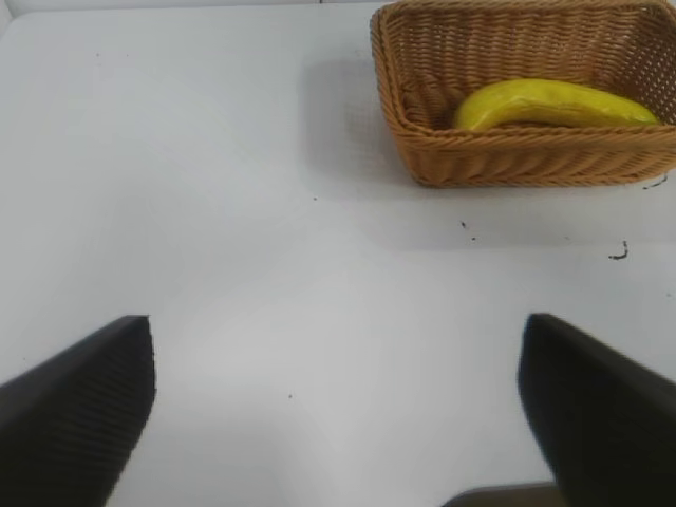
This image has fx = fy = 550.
Depth to the banana seen at 556,105, please. Round it. Tell me briefly. Answer: 0.48 metres from the camera.
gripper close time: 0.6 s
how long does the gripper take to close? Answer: The gripper takes 0.6 s to close.
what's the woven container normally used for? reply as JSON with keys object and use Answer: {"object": "basket", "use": "holding or carrying items such as fruit"}
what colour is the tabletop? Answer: white or very light grey
Where along the depth axis is the basket seen at 506,165, counting from the camera? Round it. Tell me briefly. Answer: Estimated at 0.44 metres.
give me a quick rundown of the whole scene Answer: A pale tabletop with a brown wicker basket at the top right, holding a yellow banana. The rest of the surface is mostly clear apart from a few small dark marks. Dark blurry shapes, likely the gripper's fingers, show at the lower left and right.
